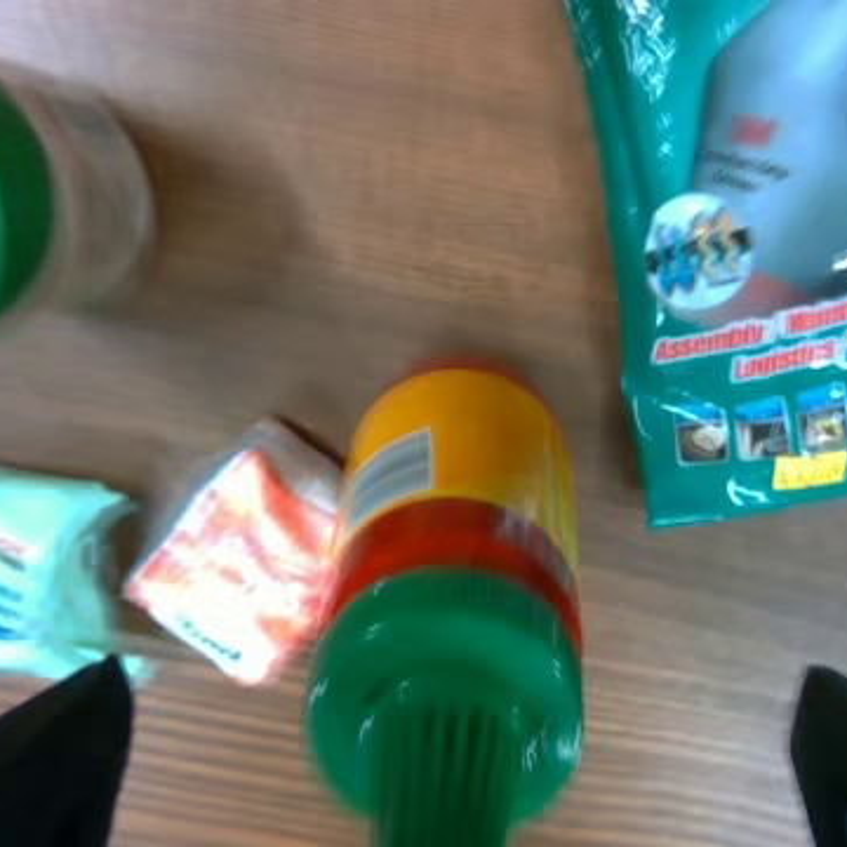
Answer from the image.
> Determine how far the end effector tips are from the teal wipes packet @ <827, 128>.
It measures 0.19 m.
